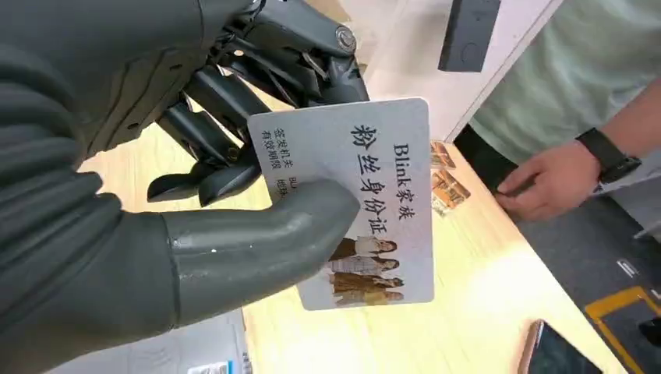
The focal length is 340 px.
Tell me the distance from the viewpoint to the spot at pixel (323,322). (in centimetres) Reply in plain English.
Along the camera's viewing axis, the spot at pixel (323,322) is 26.0 cm out.

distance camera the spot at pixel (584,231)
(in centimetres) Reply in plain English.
The distance between the lens and the spot at pixel (584,231) is 197.0 cm.

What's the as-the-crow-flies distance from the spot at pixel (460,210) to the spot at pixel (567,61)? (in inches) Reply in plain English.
The real-world distance between the spot at pixel (460,210) and the spot at pixel (567,61) is approximately 10.2 in.

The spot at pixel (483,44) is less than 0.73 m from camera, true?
yes

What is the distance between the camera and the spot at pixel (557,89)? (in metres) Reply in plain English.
The spot at pixel (557,89) is at a depth of 0.474 m.

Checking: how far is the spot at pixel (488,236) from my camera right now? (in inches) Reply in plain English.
The camera sees the spot at pixel (488,236) at a depth of 16.0 in.

